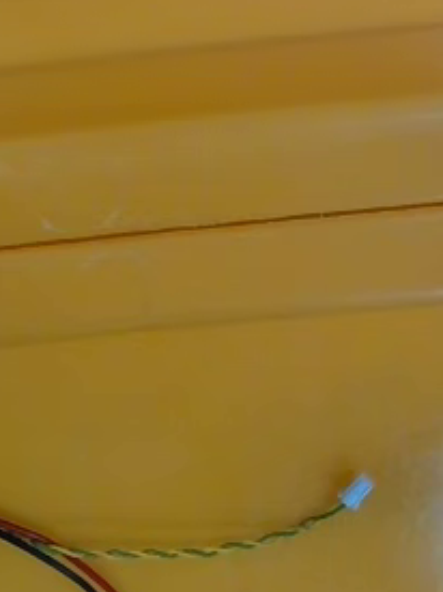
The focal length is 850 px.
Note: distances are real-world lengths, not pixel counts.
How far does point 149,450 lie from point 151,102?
0.091 m

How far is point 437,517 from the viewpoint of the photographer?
222mm

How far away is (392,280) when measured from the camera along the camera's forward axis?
13.1 centimetres

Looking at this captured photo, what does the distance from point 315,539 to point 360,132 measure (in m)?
0.128

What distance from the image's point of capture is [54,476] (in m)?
0.203

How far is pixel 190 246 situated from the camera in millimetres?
124

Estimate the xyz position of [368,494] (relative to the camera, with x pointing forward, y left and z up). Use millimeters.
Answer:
(217, -37, -50)

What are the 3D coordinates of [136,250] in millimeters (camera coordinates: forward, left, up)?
(124, 12, 6)

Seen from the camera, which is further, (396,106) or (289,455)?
(289,455)

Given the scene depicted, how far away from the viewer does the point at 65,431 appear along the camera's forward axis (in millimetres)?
199

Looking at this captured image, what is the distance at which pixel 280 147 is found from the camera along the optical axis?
4.81 inches

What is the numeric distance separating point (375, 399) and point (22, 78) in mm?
108

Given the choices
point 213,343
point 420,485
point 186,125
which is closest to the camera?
point 186,125

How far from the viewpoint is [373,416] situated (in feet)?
0.687

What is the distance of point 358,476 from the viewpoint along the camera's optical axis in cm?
21.3

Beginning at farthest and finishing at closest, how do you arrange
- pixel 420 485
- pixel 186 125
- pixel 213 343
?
pixel 420 485, pixel 213 343, pixel 186 125

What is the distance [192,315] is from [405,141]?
3.8cm

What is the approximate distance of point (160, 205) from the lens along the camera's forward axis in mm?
122

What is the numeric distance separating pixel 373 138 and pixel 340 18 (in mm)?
66

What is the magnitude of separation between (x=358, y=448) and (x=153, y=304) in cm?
10.2

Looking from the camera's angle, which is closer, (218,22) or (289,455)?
(218,22)

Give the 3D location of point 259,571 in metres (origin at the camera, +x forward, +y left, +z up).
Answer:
(0.220, -0.010, -0.073)

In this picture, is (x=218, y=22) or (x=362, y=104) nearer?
(x=362, y=104)
